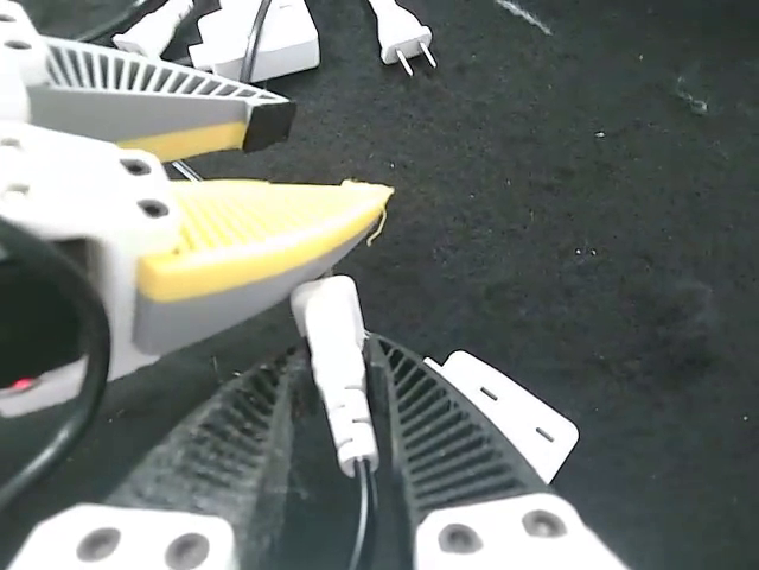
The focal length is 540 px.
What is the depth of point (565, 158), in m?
0.246
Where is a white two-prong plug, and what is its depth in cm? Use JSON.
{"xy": [335, 378], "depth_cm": 11.2}
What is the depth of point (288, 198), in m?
0.114
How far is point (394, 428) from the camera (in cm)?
9.7
